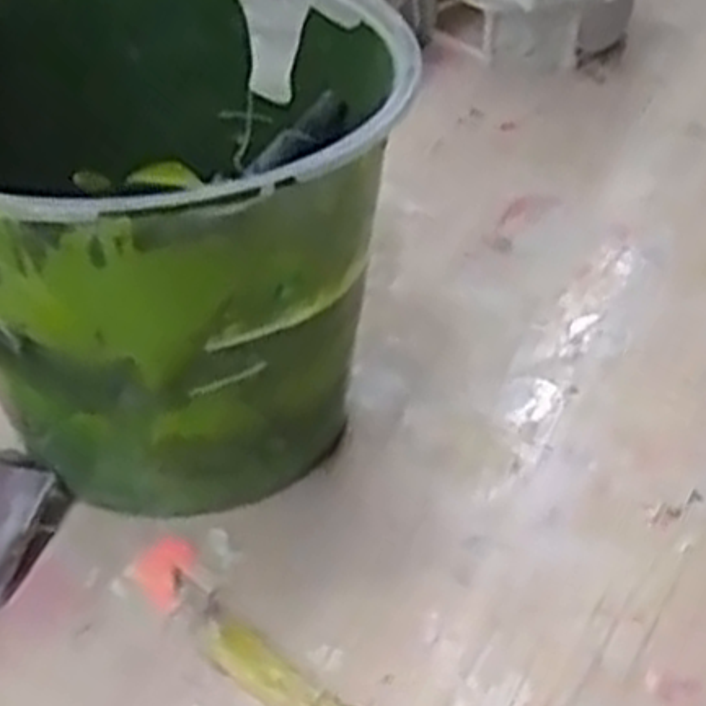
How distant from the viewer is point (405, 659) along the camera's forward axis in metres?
0.37

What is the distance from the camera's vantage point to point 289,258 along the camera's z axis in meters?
0.36

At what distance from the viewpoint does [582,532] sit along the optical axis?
16.17 inches

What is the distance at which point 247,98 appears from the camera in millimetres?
464

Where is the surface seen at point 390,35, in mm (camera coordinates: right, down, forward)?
(13, -100, 401)

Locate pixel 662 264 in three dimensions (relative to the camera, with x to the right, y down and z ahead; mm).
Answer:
(137, -39, 536)

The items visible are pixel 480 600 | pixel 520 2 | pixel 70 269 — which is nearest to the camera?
pixel 70 269

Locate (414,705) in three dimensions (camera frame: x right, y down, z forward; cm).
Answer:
(1.8, 10.4, 35.9)

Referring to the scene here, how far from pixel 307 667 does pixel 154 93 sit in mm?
217

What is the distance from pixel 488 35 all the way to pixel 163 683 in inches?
16.49

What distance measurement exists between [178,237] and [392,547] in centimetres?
13.5

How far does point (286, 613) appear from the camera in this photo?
38.8 cm

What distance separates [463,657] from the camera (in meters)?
0.37

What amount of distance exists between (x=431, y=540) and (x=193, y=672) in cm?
9.2

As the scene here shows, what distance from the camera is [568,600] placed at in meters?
0.39

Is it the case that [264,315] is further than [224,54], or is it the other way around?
[224,54]

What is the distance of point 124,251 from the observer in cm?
33.8

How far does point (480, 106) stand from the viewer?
2.107ft

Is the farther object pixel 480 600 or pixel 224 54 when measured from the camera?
pixel 224 54

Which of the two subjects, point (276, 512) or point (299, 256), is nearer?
point (299, 256)

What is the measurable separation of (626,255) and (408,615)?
22.3 centimetres

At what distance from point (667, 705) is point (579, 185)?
0.30m

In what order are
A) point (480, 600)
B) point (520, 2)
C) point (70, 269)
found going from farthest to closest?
point (520, 2) → point (480, 600) → point (70, 269)
